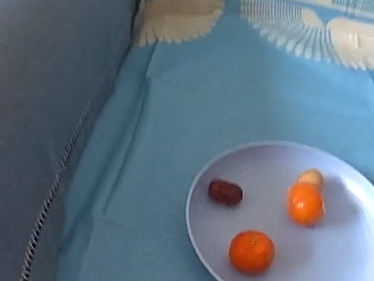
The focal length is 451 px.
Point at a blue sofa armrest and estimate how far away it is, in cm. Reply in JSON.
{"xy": [1, 87], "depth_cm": 32.4}
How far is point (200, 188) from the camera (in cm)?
41.1
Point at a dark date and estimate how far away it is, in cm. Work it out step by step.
Location: (225, 191)
Endpoints: (207, 189), (242, 197)
Size in pixels = sqrt((242 - 207)^2 + (197 - 189)^2) = 36 px
Real size ≈ 3.4 cm
Distance = focal length * real size / size in pixels = 451 * 3.4 / 36 = 42.6 cm
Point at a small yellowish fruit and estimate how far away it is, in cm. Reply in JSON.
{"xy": [311, 178], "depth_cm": 42.2}
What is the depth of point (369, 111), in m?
0.527
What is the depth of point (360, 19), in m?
0.655
